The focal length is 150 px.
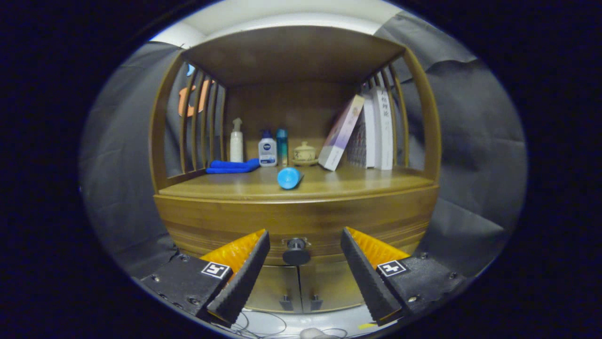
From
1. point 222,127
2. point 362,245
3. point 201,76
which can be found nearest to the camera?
point 362,245

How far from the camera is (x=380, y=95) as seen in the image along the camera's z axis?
0.35 m

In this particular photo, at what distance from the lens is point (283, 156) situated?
547 mm

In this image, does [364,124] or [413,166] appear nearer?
[364,124]

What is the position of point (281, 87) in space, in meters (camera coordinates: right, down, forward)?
(-0.098, -0.393, 0.527)

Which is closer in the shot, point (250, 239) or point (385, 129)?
point (250, 239)

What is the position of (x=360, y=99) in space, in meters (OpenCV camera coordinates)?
(0.163, -0.241, 0.376)

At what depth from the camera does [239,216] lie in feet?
0.60

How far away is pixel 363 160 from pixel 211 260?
0.43 meters

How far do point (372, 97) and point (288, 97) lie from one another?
329 millimetres

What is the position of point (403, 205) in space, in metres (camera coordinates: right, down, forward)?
(0.158, 0.062, 0.200)

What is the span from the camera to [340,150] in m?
0.38

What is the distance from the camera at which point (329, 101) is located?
0.55 metres

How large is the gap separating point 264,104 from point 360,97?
369 millimetres

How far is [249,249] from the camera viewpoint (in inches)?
4.05

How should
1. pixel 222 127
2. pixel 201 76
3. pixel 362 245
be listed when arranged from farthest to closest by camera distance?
pixel 222 127
pixel 201 76
pixel 362 245

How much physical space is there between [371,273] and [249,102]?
26.04 inches

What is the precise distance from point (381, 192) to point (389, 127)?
26.7cm

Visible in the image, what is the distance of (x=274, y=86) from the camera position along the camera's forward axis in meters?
0.52

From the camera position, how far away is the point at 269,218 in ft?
0.61

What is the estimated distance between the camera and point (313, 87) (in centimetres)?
53.8

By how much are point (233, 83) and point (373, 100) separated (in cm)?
55.0

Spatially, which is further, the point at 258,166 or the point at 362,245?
the point at 258,166
